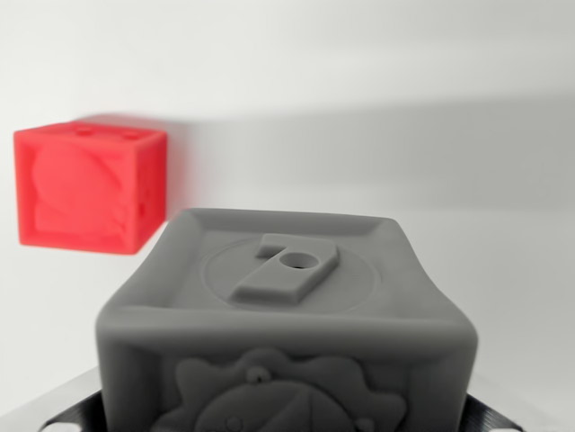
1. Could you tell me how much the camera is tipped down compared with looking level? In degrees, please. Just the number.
74
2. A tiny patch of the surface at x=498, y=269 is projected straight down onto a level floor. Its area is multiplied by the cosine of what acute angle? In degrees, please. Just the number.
0
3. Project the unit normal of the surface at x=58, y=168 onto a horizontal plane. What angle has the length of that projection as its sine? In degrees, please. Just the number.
2
